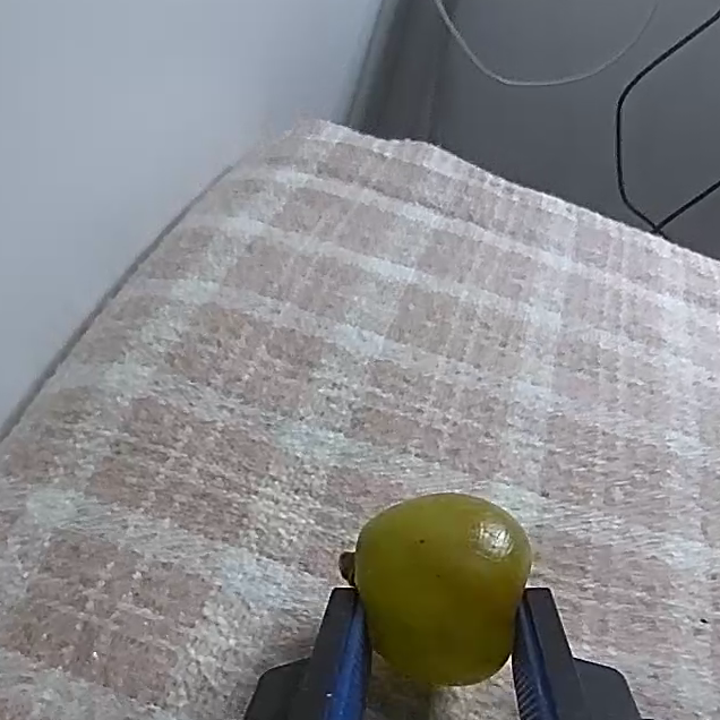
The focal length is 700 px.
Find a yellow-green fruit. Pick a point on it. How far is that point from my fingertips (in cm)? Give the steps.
Where the fingertips would meet: pixel (441, 612), depth ≈ 13.1 cm
Yellow-green fruit: pixel (439, 564), depth ≈ 11.4 cm
Forward = object depth - fingertip depth = 11.4 - 13.1 = -1.7 cm
Right of the fingertips ≈ 0.0 cm
Down from the fingertips ≈ -1.3 cm
Total distance = sqrt(forward^2 + right^2 + down^2) = sqrt((-1.7)^2 + 0.0^2 + (-1.3)^2) = 2.1 cm
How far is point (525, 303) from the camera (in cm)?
22.5
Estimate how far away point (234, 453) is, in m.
0.155
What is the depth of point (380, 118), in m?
0.543
